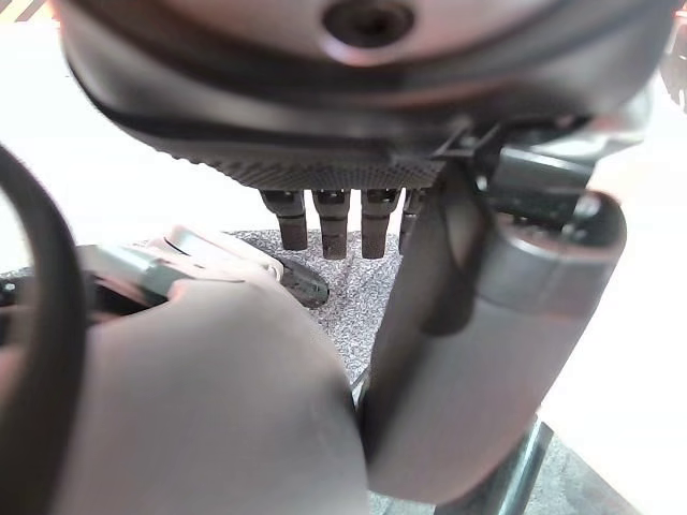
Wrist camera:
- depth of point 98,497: 5.8 cm.
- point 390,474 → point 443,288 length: 6.8 cm.
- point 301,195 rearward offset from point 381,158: 6.3 cm.
